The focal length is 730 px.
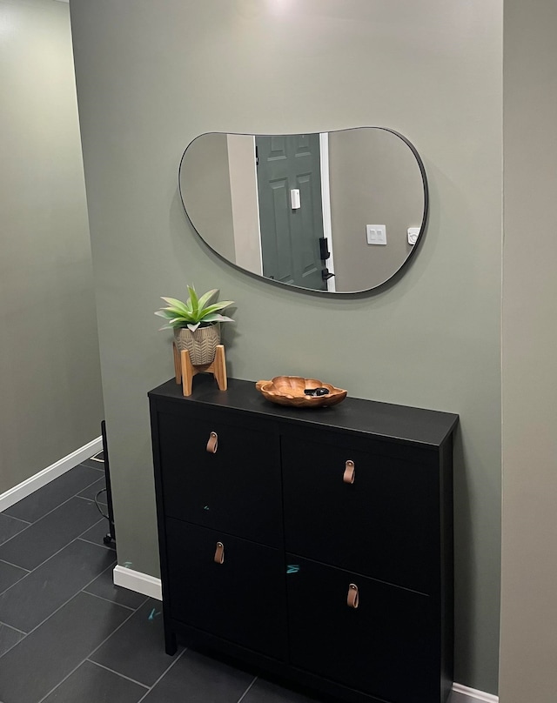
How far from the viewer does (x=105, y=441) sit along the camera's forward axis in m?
2.97

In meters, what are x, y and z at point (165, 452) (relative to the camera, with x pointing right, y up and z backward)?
(-0.37, -0.33, -2.38)

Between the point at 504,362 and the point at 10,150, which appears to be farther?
the point at 10,150

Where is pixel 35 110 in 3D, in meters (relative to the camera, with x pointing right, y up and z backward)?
(-1.18, 1.17, -3.54)

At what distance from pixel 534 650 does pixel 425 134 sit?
4.17 ft

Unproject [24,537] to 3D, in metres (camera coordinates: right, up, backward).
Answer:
(-1.15, -0.84, -3.29)

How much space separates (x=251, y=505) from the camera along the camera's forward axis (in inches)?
87.9

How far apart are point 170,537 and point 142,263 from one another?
0.95 metres

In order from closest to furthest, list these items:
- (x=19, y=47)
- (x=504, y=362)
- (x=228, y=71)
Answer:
(x=504, y=362)
(x=228, y=71)
(x=19, y=47)

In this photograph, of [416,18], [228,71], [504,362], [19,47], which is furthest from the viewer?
[19,47]

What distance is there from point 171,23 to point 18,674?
2.19m

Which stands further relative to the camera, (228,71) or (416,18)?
(228,71)

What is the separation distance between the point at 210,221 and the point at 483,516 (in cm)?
122

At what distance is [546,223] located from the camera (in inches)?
41.0

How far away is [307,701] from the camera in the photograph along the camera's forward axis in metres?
2.29

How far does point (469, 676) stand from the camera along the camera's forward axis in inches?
87.8

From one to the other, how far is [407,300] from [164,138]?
3.19 feet

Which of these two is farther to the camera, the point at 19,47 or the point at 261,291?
the point at 19,47

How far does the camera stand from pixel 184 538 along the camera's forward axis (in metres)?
2.41

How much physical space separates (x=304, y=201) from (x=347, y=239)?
18 cm

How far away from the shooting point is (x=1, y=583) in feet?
9.70

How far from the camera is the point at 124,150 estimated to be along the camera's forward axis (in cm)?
247

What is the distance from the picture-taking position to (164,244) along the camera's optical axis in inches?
97.4
